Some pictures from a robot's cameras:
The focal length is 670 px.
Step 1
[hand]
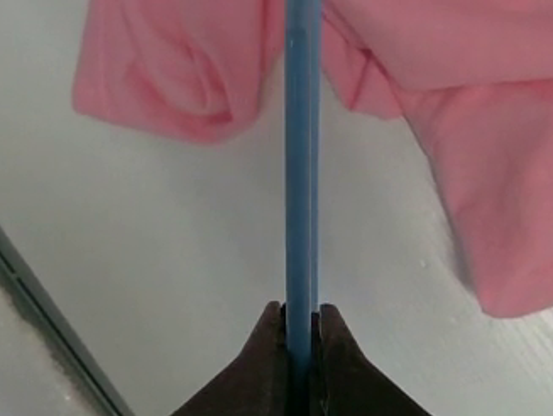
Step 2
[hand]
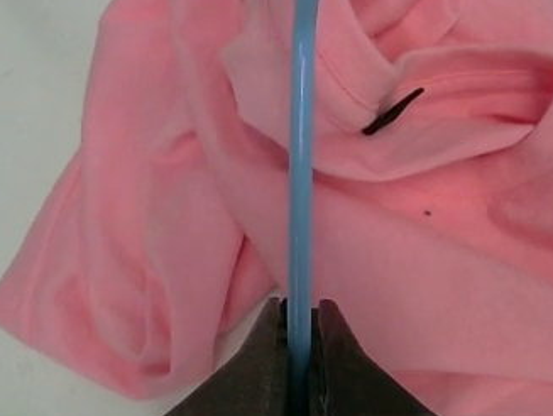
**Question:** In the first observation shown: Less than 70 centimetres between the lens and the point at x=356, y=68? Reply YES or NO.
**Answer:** YES

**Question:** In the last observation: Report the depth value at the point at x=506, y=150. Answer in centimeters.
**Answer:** 21.2

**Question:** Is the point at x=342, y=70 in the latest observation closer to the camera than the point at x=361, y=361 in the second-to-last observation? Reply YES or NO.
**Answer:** NO

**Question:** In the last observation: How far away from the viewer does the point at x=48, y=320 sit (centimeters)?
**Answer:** 25.6

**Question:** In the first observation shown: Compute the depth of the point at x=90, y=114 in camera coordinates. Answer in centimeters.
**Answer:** 33.7

